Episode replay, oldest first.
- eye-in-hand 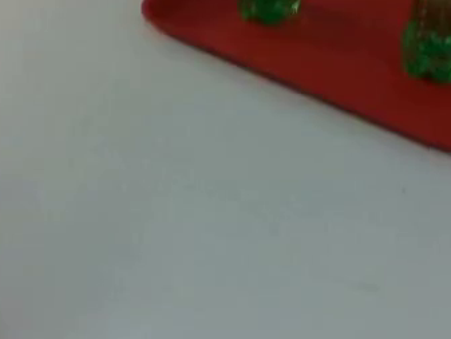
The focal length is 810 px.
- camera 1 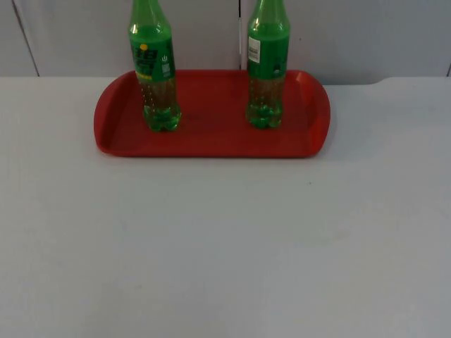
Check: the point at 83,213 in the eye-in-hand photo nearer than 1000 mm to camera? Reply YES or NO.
YES.
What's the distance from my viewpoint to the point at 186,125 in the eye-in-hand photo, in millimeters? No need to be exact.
About 662 mm.
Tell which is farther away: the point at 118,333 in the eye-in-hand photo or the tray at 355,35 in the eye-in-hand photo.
The tray at 355,35 in the eye-in-hand photo.
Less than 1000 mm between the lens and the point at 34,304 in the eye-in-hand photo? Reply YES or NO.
YES.
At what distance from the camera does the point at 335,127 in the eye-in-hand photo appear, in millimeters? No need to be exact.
About 654 mm.
